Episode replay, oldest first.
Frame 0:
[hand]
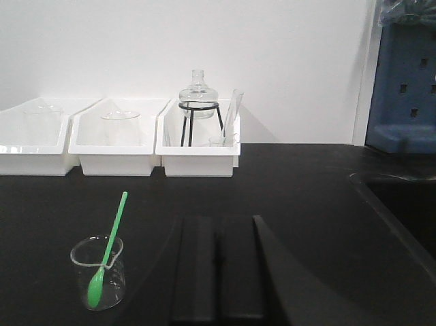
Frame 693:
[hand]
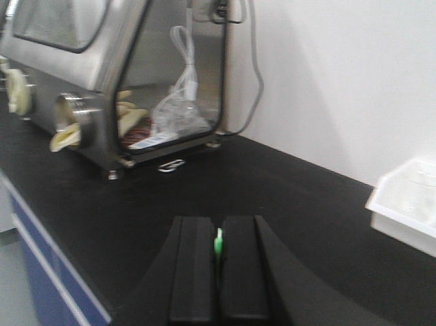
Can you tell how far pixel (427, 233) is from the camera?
The camera is separated from pixel (427, 233) by 61.7 centimetres.
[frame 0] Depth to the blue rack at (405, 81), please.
From the lens, the blue rack at (405, 81) is about 75.4 centimetres away.
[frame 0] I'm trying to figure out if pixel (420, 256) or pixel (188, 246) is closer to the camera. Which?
Of pixel (420, 256) and pixel (188, 246), the shallower in depth is pixel (188, 246).
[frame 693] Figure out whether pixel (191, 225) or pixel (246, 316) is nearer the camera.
From the camera's viewpoint, the closer of pixel (246, 316) and pixel (191, 225) is pixel (246, 316).
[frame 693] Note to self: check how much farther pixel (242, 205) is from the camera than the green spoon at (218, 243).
The depth offset of pixel (242, 205) relative to the green spoon at (218, 243) is 68.0 centimetres.
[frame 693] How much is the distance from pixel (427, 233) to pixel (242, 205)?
Taking depth into account, pixel (427, 233) and pixel (242, 205) are 36.3 centimetres apart.
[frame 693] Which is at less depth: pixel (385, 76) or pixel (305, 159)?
The nearer to the camera, of pixel (385, 76) and pixel (305, 159), is pixel (385, 76).
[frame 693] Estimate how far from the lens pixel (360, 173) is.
The distance from the camera to pixel (360, 173) comes out to 93.3 centimetres.
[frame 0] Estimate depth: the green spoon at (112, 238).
The depth of the green spoon at (112, 238) is 34.7 centimetres.
